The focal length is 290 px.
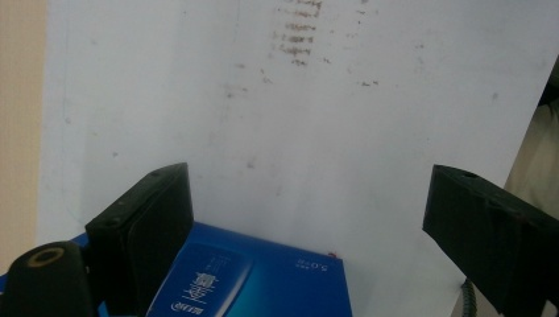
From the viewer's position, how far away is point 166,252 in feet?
0.262

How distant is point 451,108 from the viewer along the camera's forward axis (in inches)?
10.79

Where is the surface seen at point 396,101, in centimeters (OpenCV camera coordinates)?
(11.2, -5.5, 27.5)

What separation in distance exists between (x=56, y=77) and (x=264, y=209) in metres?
0.263

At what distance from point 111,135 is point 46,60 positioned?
4.01 inches

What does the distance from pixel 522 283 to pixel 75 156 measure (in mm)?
381

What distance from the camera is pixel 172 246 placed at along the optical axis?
0.083m

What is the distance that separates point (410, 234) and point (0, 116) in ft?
1.528

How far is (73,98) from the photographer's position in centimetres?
30.5

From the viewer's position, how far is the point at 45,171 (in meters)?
0.325

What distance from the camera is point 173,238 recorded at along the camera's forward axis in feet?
0.272

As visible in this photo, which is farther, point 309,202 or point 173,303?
point 309,202

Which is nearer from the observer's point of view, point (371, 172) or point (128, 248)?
point (128, 248)

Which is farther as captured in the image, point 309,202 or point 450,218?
point 309,202

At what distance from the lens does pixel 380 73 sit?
0.891ft

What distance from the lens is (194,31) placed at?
0.919 feet

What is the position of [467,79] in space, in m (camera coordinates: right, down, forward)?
(0.177, -0.074, 0.269)

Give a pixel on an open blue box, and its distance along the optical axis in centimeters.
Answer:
(264, 283), 24.4 centimeters
